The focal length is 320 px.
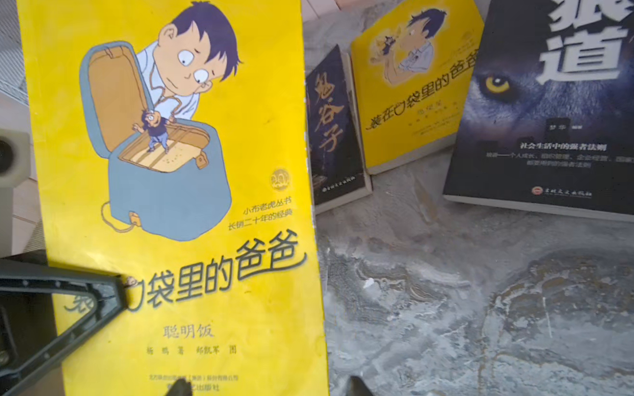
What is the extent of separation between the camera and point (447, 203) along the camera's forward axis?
329 mm

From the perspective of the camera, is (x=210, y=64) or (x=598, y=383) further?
(x=598, y=383)

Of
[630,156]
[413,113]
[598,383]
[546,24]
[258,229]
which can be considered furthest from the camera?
[413,113]

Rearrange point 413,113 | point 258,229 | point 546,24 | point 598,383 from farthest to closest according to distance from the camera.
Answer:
point 413,113 → point 546,24 → point 598,383 → point 258,229

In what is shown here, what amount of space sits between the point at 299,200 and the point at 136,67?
0.10m

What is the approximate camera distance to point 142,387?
0.452ft

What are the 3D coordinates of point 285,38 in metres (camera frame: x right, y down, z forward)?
(-0.015, -0.064, 0.141)

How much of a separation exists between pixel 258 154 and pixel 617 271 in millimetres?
256

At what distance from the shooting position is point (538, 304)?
260 millimetres

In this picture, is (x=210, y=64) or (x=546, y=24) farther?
(x=546, y=24)

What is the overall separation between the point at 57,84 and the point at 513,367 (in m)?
0.33

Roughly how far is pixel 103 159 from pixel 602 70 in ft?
1.15

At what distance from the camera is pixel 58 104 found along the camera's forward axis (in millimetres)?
146

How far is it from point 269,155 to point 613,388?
25.2cm

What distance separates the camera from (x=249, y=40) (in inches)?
5.57

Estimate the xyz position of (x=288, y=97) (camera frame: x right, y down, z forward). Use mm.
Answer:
(-14, -40, 141)

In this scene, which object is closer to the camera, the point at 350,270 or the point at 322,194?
the point at 350,270

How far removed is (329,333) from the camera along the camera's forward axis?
1.110 ft

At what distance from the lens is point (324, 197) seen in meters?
0.40

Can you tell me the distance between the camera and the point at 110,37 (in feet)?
0.48

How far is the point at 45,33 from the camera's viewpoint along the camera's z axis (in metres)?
0.14

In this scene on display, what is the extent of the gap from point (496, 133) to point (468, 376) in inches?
7.34

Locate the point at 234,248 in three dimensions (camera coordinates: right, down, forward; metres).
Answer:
(-0.037, 0.021, 0.139)
